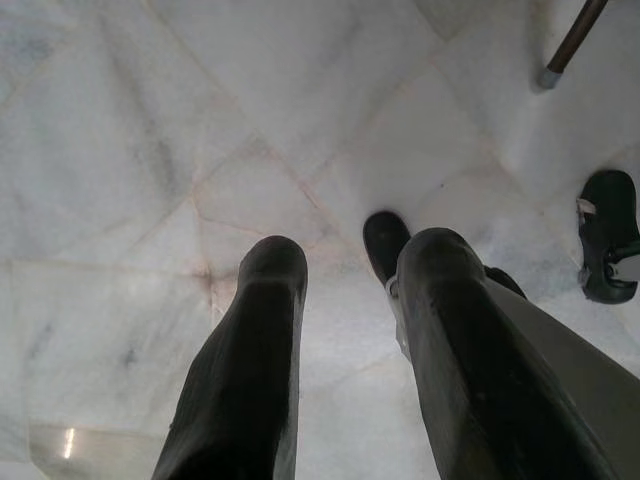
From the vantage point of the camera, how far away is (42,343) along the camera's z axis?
68.8cm

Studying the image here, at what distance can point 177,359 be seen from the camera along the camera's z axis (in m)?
0.669

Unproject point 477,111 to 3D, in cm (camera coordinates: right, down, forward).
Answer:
(21.4, -17.7, 56.2)

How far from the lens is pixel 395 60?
1.833 ft

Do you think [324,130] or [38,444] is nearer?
[324,130]

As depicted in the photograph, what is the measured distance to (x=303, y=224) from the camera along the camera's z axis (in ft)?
1.997

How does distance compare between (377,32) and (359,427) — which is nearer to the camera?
(377,32)

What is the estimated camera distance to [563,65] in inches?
20.12

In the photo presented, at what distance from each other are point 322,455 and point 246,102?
57.2cm

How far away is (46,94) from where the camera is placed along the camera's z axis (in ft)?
2.007

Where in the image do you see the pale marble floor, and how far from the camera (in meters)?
(150, 131), 0.604 meters

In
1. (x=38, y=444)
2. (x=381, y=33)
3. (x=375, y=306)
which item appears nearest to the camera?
(x=381, y=33)

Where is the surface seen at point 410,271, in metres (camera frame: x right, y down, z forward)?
(0.020, 0.007, 0.093)

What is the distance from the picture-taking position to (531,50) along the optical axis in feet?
1.779

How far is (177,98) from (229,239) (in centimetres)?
21.9

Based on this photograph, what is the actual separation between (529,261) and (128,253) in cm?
61.2

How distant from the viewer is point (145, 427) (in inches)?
27.57

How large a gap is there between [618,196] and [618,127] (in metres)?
0.096
